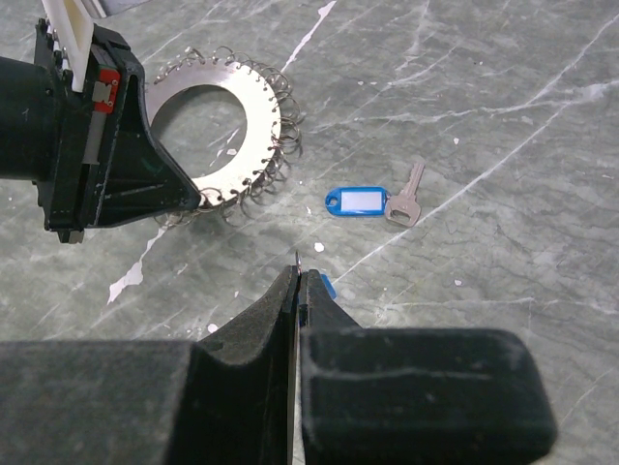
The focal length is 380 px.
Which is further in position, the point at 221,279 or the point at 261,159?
the point at 261,159

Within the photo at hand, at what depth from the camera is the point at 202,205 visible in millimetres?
300

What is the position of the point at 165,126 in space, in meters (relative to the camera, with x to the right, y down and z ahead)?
(-0.134, -0.091, 0.335)

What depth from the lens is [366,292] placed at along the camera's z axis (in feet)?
0.856

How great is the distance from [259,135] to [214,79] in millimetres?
71

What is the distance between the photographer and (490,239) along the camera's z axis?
259 millimetres

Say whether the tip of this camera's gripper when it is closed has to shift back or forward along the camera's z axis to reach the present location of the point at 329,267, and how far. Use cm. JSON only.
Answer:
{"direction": "forward", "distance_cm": 12.1}

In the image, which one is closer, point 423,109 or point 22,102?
point 22,102

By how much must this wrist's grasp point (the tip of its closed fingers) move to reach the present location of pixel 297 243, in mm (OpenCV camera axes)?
(-11, -7, 130)

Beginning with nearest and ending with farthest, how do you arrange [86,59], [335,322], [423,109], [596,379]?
[335,322] < [86,59] < [596,379] < [423,109]

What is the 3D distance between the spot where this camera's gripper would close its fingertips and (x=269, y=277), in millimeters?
131

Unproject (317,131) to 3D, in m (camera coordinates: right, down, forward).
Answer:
(0.001, -0.080, 0.309)

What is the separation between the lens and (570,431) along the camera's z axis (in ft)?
0.711

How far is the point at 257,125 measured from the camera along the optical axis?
1.018 ft

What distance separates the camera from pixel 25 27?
1.352ft

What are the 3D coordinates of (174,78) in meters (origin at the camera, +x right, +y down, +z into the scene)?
(-0.126, -0.133, 0.334)

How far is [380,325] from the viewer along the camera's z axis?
253 mm

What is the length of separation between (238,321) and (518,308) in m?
0.213

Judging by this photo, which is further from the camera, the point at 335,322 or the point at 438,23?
the point at 438,23

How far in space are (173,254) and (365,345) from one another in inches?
11.19

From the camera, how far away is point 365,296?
260 mm

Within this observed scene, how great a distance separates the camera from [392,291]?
259mm

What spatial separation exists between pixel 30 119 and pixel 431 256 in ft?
0.778

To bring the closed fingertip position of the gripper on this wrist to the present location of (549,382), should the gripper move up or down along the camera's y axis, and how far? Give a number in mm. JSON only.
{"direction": "down", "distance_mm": 75}

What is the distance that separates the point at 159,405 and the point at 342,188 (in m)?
0.262

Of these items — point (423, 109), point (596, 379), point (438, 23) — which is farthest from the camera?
point (438, 23)

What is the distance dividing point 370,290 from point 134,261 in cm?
18.4
